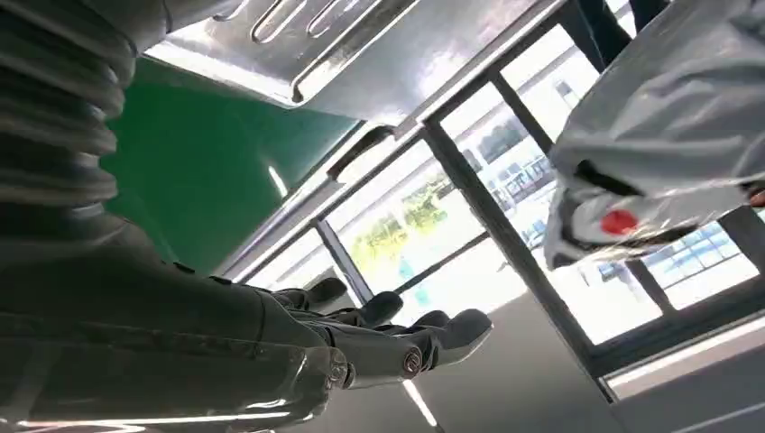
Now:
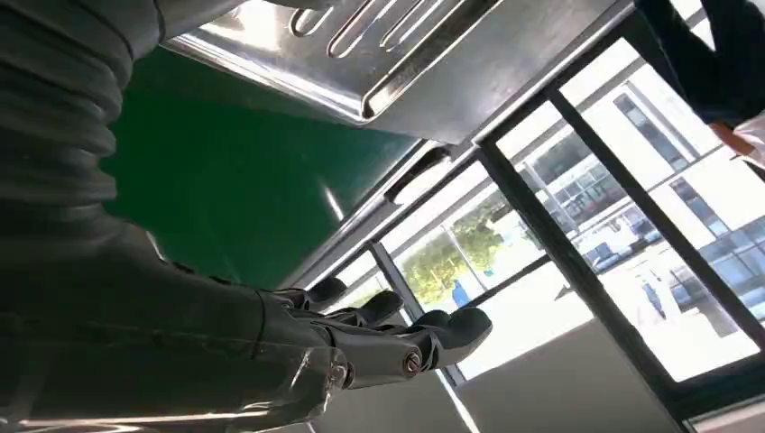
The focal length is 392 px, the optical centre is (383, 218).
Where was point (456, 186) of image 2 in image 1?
[401, 164]
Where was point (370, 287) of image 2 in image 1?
[318, 265]
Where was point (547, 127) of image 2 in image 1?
[489, 108]
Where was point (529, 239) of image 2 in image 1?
[472, 216]
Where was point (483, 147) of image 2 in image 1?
[427, 126]
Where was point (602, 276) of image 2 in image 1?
[536, 251]
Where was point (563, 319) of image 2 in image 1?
[502, 291]
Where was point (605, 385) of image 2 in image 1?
[536, 350]
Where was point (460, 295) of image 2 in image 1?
[406, 271]
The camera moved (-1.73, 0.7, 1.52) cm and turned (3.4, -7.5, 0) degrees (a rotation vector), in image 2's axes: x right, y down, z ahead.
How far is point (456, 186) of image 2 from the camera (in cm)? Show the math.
Match in image 1: (401, 164)
Lens distortion: small
Without the rotation = (401, 164) rotated by (-3.4, 7.5, 0) degrees = (453, 187)
Disparity in x = 453 - 456 = -3 px, too small to triangulate
Depth by eye ≈ 395.8 cm
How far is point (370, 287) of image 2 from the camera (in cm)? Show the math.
Match in image 1: (318, 265)
Lens distortion: small
Without the rotation = (318, 265) rotated by (-3.4, 7.5, 0) degrees = (370, 288)
Disparity in y = 288 - 287 = 1 px, too small to triangulate
Depth by eye ≈ 462.1 cm
